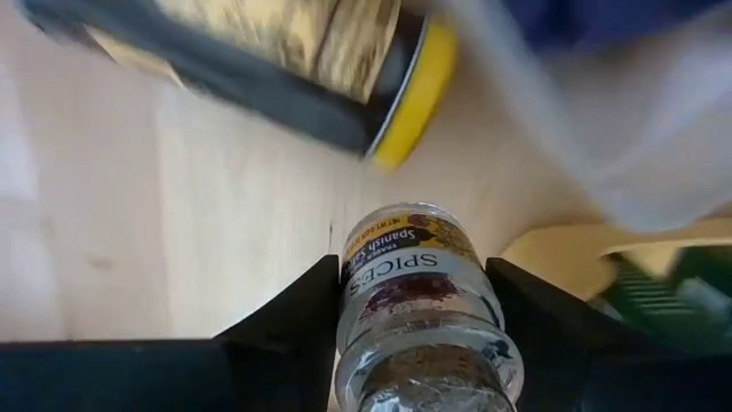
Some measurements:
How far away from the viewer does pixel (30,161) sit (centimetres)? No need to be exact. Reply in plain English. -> The z-distance from the camera to pixel (30,161) is 15 cm.
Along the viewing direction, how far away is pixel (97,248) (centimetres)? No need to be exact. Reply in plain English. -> The camera is separated from pixel (97,248) by 17 cm.
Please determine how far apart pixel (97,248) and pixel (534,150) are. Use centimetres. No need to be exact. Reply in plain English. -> The real-world distance between pixel (97,248) and pixel (534,150) is approximately 20 cm.
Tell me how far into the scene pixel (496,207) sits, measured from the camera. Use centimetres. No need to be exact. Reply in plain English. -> Pixel (496,207) sits 17 cm from the camera.
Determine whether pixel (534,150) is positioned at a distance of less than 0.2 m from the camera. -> Yes.
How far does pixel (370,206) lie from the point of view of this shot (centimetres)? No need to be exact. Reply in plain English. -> From the lens, pixel (370,206) is about 17 cm away.
